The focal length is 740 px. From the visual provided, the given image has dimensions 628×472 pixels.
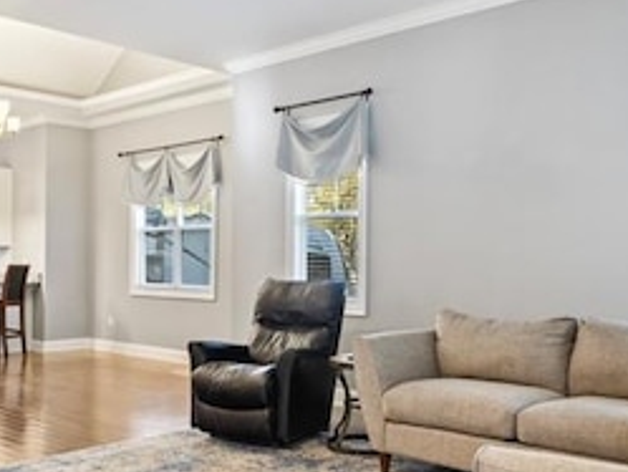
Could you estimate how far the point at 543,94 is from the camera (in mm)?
4572

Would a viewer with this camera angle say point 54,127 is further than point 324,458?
Yes

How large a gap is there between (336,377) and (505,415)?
158cm

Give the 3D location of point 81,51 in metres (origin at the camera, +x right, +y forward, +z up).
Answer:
(-2.48, 8.08, 1.96)

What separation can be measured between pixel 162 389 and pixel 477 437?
11.8 feet

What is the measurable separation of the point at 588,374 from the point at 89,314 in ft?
22.8

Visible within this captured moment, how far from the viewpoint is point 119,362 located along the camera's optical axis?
802 centimetres

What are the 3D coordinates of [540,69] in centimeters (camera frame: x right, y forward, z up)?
(140, 460, 102)

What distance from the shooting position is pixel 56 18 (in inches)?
211

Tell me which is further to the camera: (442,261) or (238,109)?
(238,109)

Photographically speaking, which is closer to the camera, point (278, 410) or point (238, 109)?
point (278, 410)

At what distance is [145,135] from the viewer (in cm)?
842

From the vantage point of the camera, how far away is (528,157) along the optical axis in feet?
15.2

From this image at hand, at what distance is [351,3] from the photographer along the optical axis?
5060mm

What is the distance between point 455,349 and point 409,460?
660mm

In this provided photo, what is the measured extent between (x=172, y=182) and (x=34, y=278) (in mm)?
2491

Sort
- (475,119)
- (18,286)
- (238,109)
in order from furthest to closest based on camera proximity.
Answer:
(18,286) > (238,109) > (475,119)

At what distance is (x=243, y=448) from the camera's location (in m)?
4.30

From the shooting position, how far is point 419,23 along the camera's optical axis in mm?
5227

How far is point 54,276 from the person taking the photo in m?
8.91

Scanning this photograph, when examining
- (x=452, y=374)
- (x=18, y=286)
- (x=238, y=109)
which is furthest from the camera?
(x=18, y=286)

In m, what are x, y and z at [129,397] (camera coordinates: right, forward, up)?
(-1.47, 5.94, -1.30)

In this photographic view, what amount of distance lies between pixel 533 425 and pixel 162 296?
5.56 m
